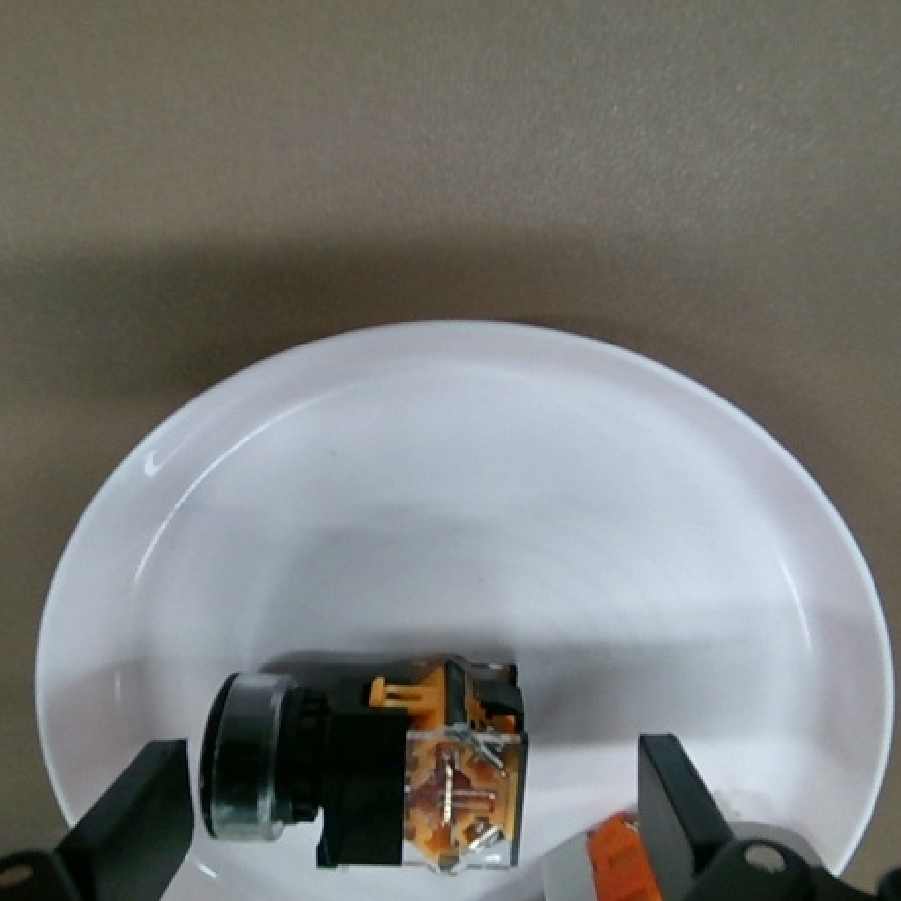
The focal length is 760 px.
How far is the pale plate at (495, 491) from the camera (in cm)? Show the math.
Real size ≈ 17.8 cm
Opposite edges: (38, 708), (857, 551)
Size in pixels = sqrt((857 - 38)^2 + (708 - 551)^2) = 834 px
Depth = focal length * real size / size in pixels = 760 * 17.8 / 834 = 16.2 cm
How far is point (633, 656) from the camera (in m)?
0.178
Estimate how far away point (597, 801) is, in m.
0.189
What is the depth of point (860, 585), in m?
0.157
